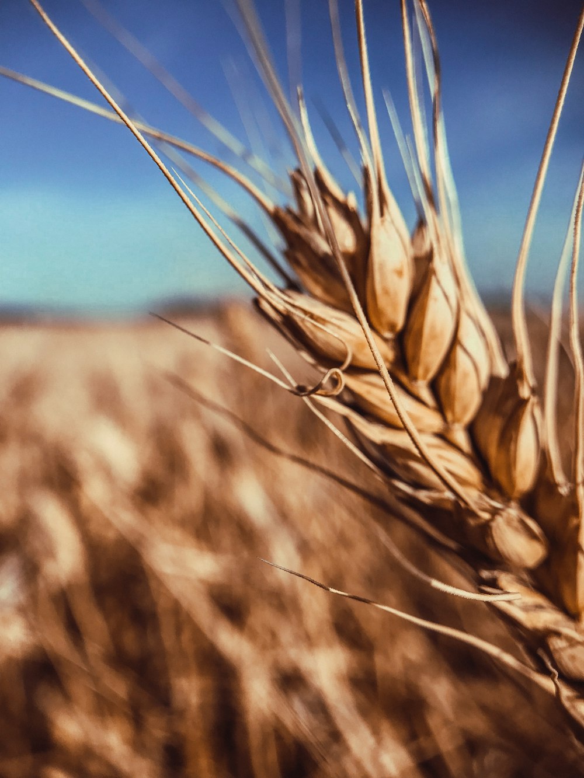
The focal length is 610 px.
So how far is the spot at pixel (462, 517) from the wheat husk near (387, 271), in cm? Close to 1.6 centimetres.
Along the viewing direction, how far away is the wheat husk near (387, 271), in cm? Roughly 3.8 centimetres from the viewpoint.
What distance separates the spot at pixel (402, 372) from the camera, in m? About 0.042 metres.
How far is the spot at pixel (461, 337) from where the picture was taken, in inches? Close to 1.5 inches.
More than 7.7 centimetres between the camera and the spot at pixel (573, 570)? No.
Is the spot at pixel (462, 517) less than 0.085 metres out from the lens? Yes.
